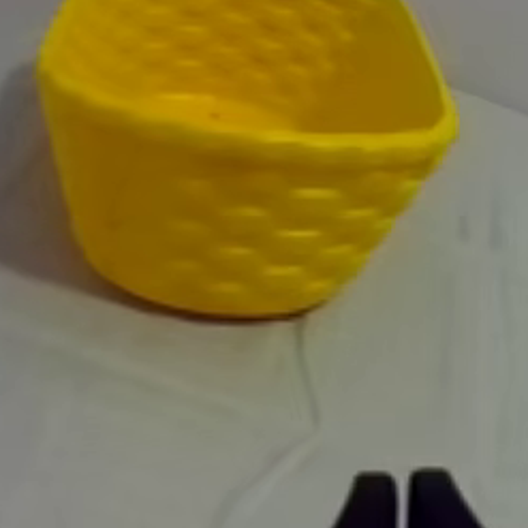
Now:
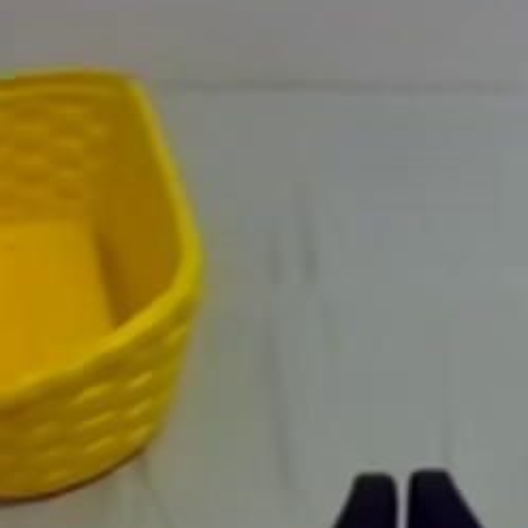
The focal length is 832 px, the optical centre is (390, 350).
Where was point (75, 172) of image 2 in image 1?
[308, 67]
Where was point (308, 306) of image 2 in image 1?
[488, 269]
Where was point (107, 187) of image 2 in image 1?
[337, 88]
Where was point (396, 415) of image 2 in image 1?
out of view
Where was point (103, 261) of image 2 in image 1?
hidden
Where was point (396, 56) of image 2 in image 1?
out of view
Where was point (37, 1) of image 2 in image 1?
out of view
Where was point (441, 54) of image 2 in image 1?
out of view
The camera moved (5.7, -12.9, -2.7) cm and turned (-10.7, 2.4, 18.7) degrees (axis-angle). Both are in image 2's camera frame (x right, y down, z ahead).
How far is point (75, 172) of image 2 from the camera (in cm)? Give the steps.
Match in image 1: (308, 67)
Lens distortion: too large to triangulate
Depth by eye: about 49.5 cm
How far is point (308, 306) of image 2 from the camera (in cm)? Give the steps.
Match in image 1: (488, 269)
Lens distortion: small
Corrected for the turn = (488, 269) rotated by (10.7, -2.4, -18.7) degrees = (398, 88)
Disparity in y = 88 - 306 = -218 px
Pixels from centre = 88 - 350 = -262 px
Depth = (focal length * move down - pixels from centre * move ahead) / disparity = (832 * (-12.9) - (-262) * (-2.7)) / (-218) = (-10732.8 - 707.4) / (-218) = -11440.2 / (-218) = 52.5 cm
